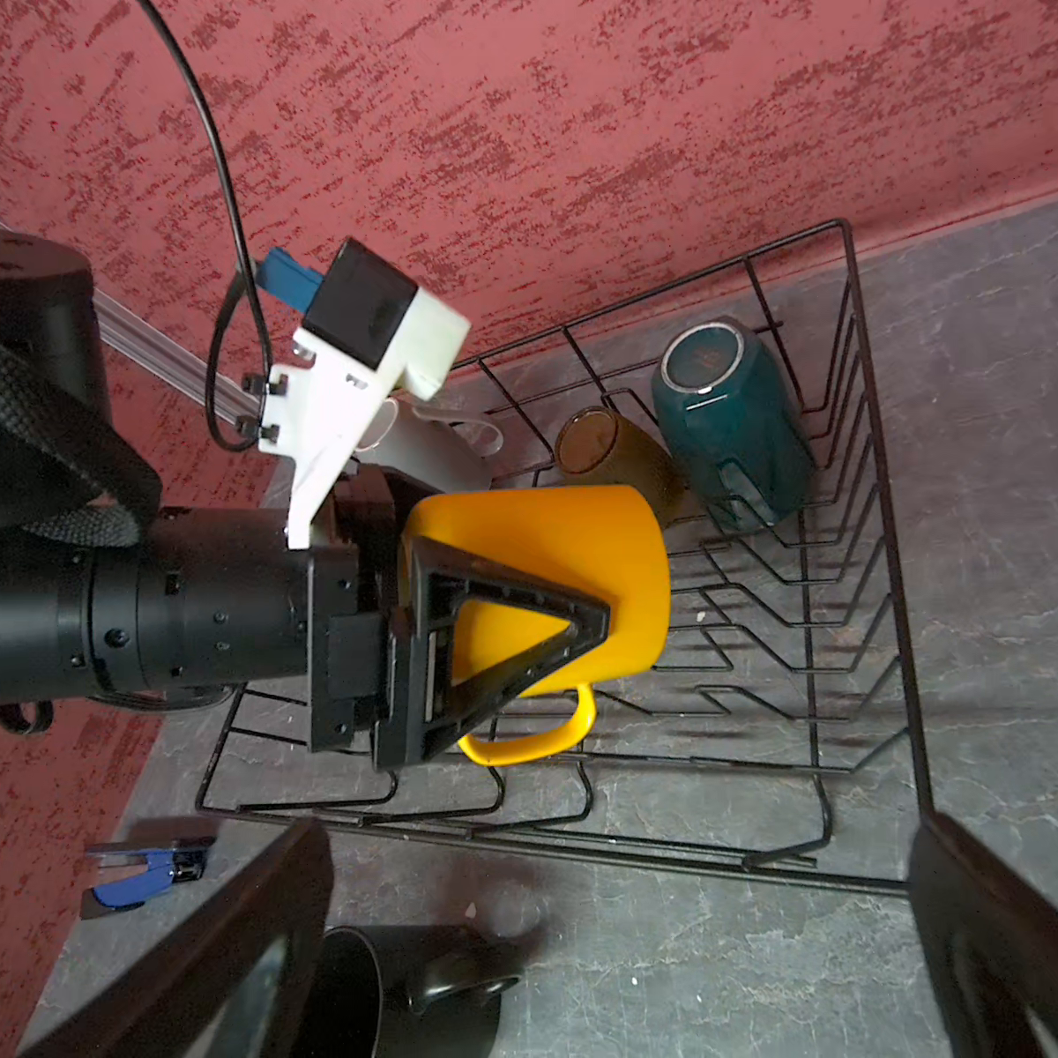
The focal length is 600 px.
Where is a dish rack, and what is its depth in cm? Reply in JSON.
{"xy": [748, 765], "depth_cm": 35.2}
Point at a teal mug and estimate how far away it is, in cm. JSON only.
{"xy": [724, 402], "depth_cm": 30.9}
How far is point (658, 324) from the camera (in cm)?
57.3
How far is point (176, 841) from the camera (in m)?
0.544
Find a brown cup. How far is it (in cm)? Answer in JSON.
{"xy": [607, 453], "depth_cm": 37.7}
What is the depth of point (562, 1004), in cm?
34.7
